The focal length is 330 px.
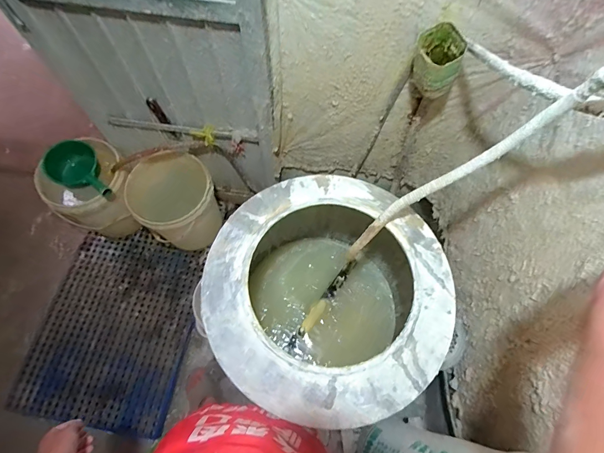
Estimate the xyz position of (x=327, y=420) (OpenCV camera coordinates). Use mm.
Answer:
(42, 317, 547)

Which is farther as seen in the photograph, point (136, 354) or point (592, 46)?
point (136, 354)

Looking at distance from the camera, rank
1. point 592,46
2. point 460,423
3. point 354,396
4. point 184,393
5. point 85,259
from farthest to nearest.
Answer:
point 85,259 → point 184,393 → point 460,423 → point 592,46 → point 354,396

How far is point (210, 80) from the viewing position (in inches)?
39.15

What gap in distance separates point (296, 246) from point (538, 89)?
2.223 ft

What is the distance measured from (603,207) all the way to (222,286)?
2.354 feet

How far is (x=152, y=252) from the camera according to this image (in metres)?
1.64

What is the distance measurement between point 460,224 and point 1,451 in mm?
1889

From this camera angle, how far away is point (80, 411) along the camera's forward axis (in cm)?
134.2

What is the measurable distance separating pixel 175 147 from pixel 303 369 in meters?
1.05

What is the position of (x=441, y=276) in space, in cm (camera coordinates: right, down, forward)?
(27.2, 9.7, 65.0)

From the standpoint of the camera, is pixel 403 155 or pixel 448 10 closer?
pixel 448 10

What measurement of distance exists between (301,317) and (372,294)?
8.22 inches

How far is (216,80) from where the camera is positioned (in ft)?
3.24

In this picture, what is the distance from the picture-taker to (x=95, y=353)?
4.809 ft

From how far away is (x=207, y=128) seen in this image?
1193 mm

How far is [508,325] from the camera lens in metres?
0.84

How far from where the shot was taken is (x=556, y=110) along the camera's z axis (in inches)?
18.39

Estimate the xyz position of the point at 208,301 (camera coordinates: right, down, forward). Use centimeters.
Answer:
(-17.6, 14.1, 62.9)

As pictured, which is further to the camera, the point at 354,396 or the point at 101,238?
the point at 101,238

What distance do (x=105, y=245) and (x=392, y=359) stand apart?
1.59m

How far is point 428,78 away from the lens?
29.67 inches

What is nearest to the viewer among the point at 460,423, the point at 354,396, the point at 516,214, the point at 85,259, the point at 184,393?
the point at 354,396
